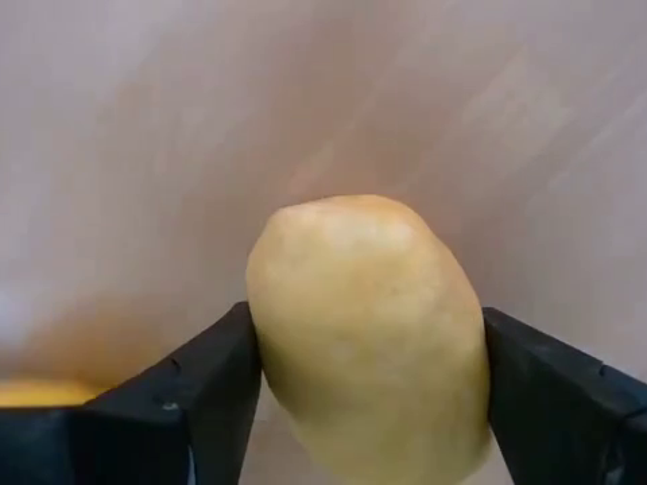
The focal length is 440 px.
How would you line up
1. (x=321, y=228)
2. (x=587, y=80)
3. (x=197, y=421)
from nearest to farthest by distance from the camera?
1. (x=197, y=421)
2. (x=321, y=228)
3. (x=587, y=80)

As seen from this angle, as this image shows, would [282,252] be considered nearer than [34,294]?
Yes

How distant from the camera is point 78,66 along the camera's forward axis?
0.10 m

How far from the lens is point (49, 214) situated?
11.4cm

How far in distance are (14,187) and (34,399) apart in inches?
2.35

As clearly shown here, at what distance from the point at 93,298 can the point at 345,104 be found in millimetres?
89

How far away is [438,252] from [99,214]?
3.44 inches

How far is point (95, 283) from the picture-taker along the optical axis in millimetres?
123

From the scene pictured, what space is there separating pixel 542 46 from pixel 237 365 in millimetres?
100

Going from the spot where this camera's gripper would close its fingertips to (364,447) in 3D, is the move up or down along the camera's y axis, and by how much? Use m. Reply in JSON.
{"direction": "down", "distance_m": 0.022}

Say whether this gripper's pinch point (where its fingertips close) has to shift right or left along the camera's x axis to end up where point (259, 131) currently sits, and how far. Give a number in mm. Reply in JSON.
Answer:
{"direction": "left", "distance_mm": 24}

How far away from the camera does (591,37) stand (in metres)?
0.10

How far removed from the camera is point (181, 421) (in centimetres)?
5.8

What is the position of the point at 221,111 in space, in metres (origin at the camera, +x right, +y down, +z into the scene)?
(-0.025, -0.032, 0.106)

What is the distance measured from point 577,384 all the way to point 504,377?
13 mm

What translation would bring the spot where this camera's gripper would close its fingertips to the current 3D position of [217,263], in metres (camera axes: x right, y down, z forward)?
(-0.038, -0.014, 0.012)

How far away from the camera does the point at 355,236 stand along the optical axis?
84 millimetres

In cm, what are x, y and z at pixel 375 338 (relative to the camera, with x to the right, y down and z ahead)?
(1.0, 1.8, 8.1)

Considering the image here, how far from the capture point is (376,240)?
0.08m

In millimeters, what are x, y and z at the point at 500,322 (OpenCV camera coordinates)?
(37, 17, 92)

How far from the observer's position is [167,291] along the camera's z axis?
4.91 inches

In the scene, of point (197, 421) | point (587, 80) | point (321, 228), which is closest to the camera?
point (197, 421)

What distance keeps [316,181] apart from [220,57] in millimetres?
37

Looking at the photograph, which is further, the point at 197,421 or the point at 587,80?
the point at 587,80

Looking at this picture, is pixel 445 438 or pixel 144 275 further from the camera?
pixel 144 275

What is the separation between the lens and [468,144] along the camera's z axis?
0.368 feet

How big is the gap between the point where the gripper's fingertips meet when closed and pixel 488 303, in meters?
0.05
